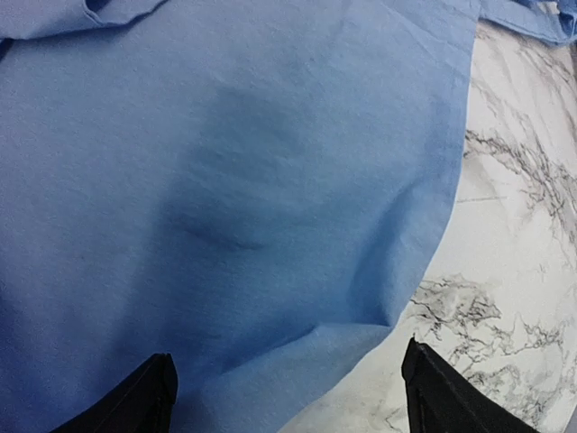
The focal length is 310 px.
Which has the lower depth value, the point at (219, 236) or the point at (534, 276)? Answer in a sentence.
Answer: The nearer one is the point at (219, 236).
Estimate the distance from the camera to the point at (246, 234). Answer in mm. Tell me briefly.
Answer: 140mm from the camera.
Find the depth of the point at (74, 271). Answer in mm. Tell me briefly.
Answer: About 123mm.
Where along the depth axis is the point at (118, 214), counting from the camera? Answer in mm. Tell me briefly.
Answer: Somewhere near 128mm.
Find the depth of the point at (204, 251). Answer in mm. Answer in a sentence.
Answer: That's 136mm.
